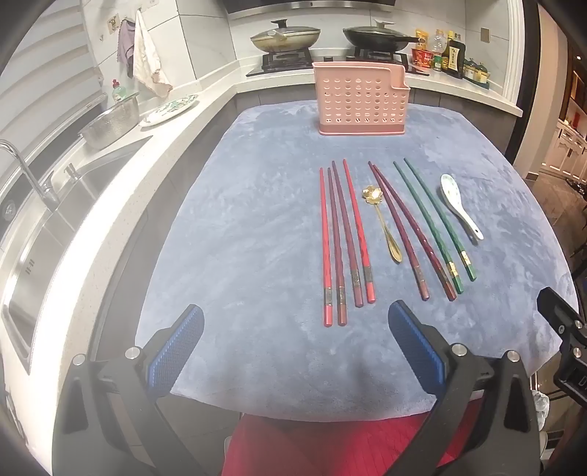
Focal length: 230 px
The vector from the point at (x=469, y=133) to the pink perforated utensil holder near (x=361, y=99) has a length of 33.6 centimeters.
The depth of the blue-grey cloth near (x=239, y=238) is 28.4 centimeters.
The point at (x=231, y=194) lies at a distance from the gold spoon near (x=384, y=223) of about 22.7 centimeters.
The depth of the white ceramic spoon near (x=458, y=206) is 25.8 centimeters.
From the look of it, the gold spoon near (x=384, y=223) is 26.9 centimeters from the camera.
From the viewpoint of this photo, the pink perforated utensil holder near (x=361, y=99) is 34.7 centimeters away.
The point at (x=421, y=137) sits 39.4 centimeters from the camera.
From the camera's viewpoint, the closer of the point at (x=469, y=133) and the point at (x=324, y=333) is the point at (x=324, y=333).
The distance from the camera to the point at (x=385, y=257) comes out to 24.0 centimeters.
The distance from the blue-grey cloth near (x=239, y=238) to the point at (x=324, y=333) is 15.8 centimeters.
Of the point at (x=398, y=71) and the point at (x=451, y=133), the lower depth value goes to the point at (x=398, y=71).
